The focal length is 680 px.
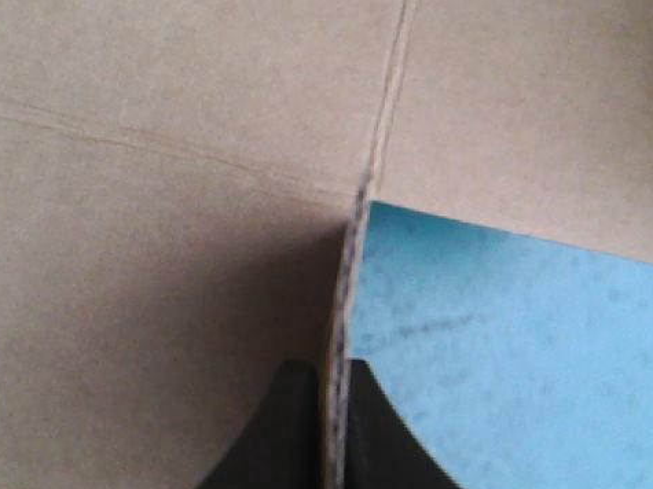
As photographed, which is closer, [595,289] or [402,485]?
[402,485]

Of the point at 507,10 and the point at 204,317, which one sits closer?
the point at 204,317

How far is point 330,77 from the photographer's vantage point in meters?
0.209

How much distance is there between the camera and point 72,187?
189mm

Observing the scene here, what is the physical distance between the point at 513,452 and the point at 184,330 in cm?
11.4

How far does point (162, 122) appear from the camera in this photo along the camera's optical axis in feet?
0.643

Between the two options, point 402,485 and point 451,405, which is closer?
point 402,485

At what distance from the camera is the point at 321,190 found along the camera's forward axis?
0.680 ft

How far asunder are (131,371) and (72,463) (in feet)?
0.094

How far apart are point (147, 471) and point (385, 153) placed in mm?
117

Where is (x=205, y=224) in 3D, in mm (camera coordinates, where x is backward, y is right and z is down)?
(-198, -35, -6)

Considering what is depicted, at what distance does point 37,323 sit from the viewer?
7.32 inches

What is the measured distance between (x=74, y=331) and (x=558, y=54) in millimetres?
176

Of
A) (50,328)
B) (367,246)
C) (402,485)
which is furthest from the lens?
(367,246)

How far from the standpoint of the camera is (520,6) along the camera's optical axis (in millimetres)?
226

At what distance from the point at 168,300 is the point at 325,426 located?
3.77 inches

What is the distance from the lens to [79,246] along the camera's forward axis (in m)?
0.189

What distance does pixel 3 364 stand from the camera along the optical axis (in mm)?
183

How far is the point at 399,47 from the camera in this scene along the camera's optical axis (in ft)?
0.705

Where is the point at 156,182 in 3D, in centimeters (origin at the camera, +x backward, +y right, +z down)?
(-19.5, -4.9, -1.8)

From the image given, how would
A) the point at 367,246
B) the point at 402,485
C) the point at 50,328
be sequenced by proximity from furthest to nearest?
1. the point at 367,246
2. the point at 50,328
3. the point at 402,485

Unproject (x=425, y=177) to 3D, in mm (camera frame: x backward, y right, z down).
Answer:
(-216, 31, -21)

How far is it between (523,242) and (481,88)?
0.053m
